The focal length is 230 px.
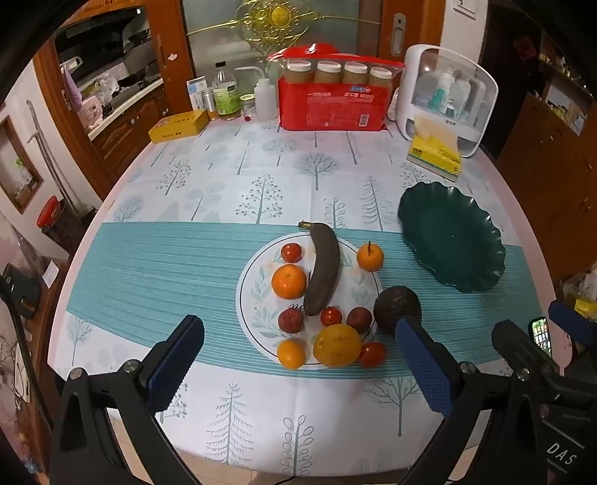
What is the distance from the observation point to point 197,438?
198 mm

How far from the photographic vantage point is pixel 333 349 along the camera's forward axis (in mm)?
227

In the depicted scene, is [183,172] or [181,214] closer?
[181,214]

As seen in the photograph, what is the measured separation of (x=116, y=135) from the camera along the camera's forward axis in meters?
0.98

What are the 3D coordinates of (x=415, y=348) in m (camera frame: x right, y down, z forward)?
(0.051, 0.041, 0.083)

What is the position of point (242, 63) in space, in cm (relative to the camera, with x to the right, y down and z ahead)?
(-17.2, -59.4, 52.1)

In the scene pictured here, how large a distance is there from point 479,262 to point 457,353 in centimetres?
17.1

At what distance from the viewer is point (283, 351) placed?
24.2 centimetres

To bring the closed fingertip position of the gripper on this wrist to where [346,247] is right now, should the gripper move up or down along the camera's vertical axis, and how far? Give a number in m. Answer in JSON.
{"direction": "up", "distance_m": 0.042}

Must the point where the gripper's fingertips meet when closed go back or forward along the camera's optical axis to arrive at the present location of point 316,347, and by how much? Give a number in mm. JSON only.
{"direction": "forward", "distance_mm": 111}

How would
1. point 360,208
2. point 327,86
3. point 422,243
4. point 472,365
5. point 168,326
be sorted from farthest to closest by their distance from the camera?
point 327,86, point 360,208, point 422,243, point 168,326, point 472,365

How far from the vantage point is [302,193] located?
40.8 centimetres

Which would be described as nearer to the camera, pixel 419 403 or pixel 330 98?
pixel 419 403

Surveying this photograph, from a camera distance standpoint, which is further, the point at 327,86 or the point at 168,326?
the point at 327,86

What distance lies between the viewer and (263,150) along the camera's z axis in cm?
48.8

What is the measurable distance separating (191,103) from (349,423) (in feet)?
2.99

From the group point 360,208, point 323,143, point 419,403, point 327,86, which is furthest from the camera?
point 323,143

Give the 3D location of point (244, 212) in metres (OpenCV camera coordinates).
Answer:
(-0.090, -0.070, 0.386)

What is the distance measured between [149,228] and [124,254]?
7.3cm

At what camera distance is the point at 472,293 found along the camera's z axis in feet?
0.95

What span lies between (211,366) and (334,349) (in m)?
0.16

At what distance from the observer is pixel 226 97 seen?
530mm

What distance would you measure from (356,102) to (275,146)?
22.9 centimetres

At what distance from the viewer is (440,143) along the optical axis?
0.41 metres

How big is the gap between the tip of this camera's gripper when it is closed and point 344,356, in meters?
0.13

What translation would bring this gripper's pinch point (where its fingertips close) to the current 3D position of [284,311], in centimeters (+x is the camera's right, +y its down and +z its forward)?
(-1.5, 3.6, 14.1)

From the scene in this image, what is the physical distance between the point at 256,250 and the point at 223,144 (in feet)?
1.14
